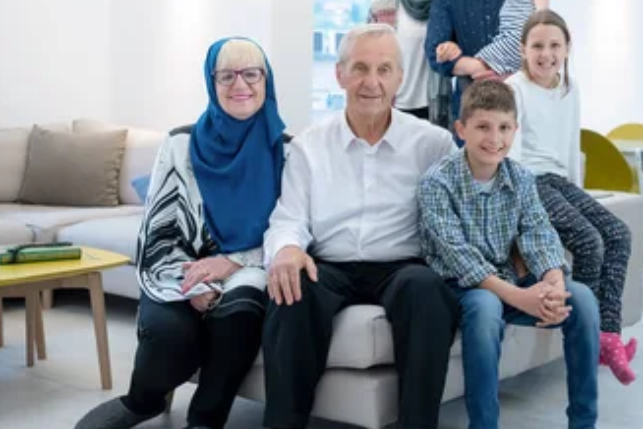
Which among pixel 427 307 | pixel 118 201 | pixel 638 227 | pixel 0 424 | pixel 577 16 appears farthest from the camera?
pixel 577 16

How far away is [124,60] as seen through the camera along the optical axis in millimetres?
5712

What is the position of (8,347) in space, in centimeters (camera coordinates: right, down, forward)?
(-116, 49, 380)

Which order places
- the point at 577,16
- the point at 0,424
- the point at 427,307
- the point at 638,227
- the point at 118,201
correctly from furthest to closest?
the point at 577,16 > the point at 118,201 > the point at 638,227 > the point at 0,424 > the point at 427,307

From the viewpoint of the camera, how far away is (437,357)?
2.36 metres

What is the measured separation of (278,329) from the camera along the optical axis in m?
2.42

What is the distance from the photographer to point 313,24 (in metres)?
5.33

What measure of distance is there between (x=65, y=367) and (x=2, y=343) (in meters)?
0.40

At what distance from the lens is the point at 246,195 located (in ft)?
9.02

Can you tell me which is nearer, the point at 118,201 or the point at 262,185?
the point at 262,185

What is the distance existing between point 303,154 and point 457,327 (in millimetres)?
639

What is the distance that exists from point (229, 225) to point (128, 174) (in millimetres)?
2378

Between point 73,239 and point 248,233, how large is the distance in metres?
1.79

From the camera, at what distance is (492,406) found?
2434mm

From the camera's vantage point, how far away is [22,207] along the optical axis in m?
4.82

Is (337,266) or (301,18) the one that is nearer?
(337,266)

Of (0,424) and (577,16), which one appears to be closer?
(0,424)

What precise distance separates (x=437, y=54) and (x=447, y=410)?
1215 mm

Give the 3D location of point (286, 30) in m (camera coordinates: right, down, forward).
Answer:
(-0.18, -0.95, 5.03)

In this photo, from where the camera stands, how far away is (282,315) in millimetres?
2418

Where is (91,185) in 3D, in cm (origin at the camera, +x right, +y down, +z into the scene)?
(-111, -14, 488)

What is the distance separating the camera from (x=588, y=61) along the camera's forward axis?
6881 millimetres

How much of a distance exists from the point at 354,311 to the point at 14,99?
348 cm
